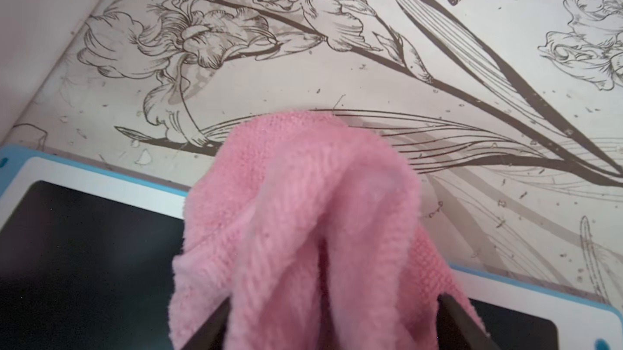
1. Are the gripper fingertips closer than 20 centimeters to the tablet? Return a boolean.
true
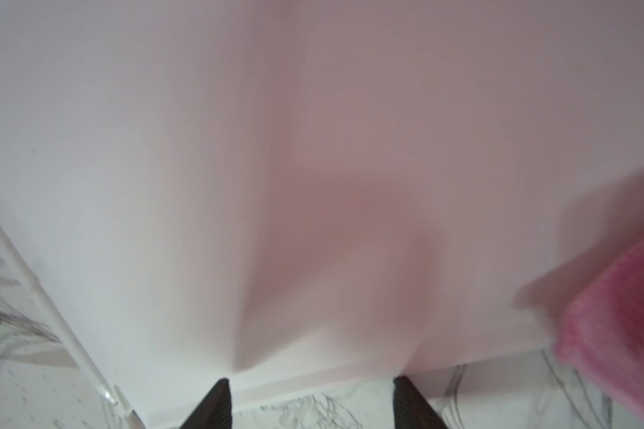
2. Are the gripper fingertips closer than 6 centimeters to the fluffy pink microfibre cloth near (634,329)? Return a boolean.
false
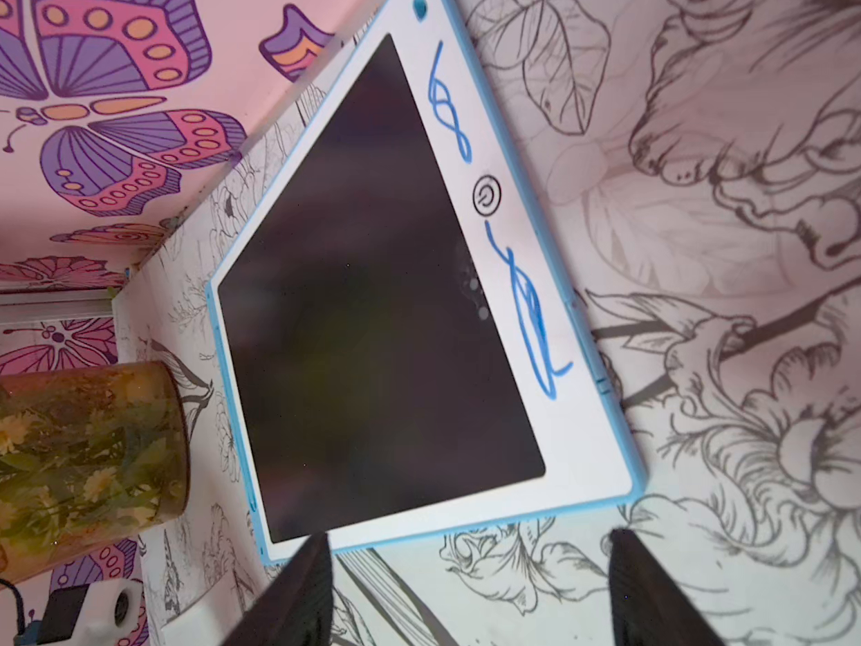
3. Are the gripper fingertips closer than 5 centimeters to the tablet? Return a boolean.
false
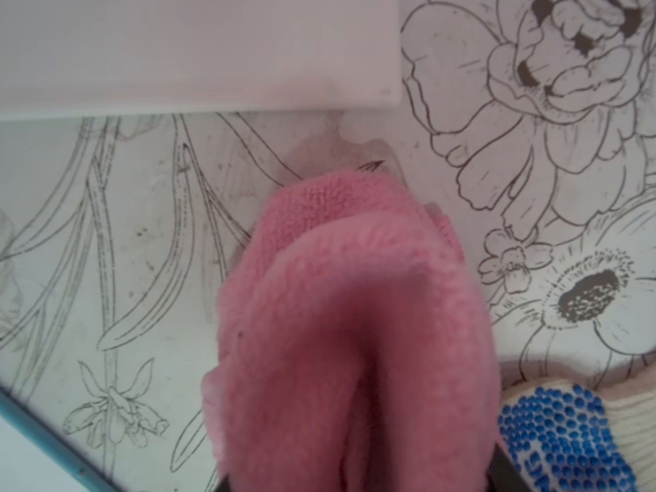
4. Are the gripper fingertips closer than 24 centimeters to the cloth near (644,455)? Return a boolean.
true
